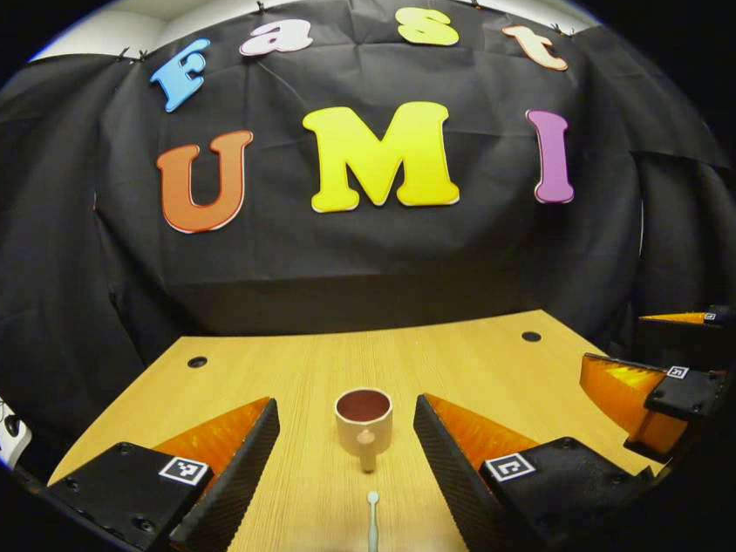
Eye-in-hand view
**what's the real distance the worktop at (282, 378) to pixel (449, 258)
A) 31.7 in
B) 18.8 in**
B

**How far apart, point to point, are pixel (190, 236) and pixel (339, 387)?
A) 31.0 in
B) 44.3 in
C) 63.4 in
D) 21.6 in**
D

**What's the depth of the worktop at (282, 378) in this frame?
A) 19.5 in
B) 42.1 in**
A

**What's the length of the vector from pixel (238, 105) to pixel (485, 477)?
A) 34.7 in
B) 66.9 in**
A

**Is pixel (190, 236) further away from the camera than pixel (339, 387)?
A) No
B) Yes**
B

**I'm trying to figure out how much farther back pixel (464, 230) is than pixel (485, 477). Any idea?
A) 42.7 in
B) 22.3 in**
B

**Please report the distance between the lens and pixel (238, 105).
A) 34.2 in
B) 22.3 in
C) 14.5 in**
B

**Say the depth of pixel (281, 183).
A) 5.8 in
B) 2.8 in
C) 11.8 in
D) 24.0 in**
D

